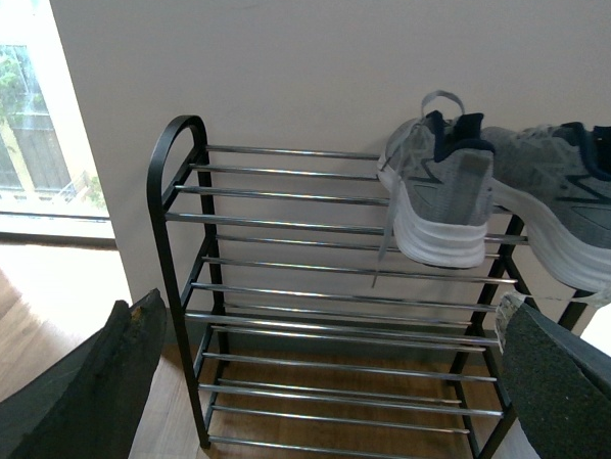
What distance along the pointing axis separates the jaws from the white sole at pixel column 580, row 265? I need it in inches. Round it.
7 inches
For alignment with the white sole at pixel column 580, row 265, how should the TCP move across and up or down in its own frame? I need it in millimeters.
right: 224 millimeters and down: 124 millimeters
